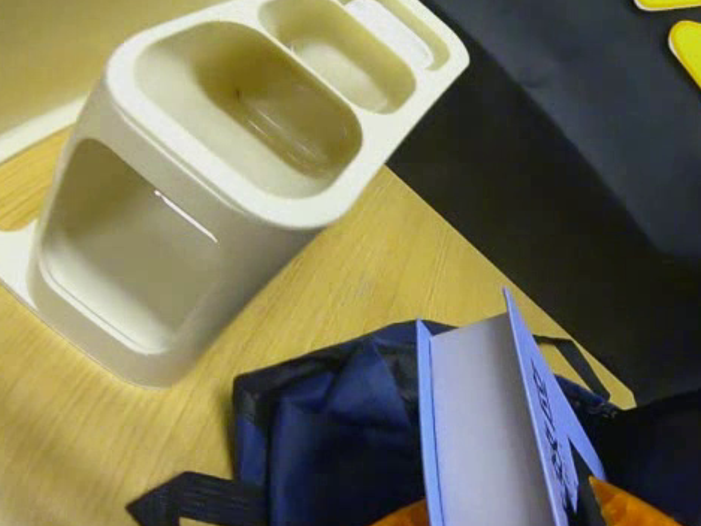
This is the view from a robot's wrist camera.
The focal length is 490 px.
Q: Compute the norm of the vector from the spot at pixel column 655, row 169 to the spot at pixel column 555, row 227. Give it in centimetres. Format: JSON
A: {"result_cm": 14.1}
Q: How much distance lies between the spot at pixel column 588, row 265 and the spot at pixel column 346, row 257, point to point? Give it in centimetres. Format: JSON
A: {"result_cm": 30.9}
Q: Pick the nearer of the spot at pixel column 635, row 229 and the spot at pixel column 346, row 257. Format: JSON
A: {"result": "spot at pixel column 346, row 257"}
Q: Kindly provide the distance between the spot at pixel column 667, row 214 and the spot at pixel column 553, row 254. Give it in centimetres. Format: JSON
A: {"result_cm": 14.9}
